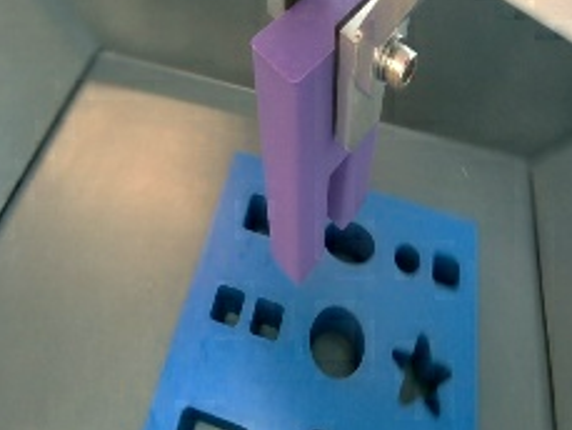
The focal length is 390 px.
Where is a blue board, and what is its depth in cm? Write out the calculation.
Location: (355, 381)
Edge pixels: (178, 327), (475, 327)
Apparent span = 475 - 178 = 297 px
Real span ≈ 23.3 cm
Depth = focal length × real span / apparent span = 390 × 23.3 / 297 = 30.6 cm
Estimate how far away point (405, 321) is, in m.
0.309
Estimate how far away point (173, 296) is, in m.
0.360
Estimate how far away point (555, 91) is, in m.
0.388
